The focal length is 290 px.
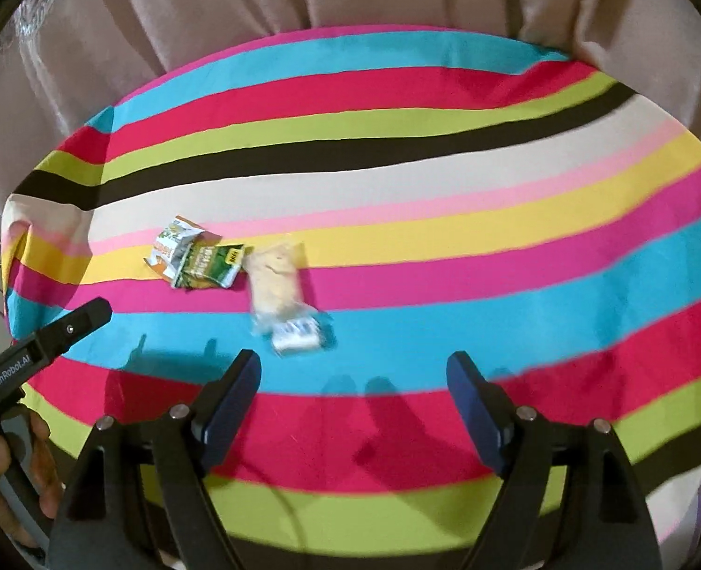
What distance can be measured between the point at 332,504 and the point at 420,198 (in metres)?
0.262

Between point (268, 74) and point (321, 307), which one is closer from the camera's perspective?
point (321, 307)

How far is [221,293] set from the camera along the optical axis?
23.5 cm

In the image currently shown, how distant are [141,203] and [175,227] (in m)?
0.112

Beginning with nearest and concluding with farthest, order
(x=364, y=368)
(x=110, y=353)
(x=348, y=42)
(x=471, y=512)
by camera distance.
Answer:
(x=471, y=512)
(x=364, y=368)
(x=110, y=353)
(x=348, y=42)

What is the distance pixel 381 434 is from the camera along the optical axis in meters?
0.159

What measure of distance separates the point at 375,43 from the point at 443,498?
47.5 cm

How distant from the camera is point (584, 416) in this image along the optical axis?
0.135 meters

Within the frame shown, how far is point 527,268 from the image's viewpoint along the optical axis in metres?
0.205

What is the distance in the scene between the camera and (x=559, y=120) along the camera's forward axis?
0.762 feet

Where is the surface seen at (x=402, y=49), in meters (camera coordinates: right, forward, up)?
(0.068, 0.284, 0.312)

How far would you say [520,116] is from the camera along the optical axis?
0.875 ft

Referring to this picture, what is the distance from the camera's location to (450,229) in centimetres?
24.1

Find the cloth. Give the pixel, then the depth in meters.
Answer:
(397, 211), 0.261 meters

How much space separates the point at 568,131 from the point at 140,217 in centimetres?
53.2

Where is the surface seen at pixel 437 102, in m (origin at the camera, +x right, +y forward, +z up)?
(0.110, 0.298, 0.229)

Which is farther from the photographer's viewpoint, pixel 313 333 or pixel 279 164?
pixel 279 164

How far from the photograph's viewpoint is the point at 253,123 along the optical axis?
0.314 metres
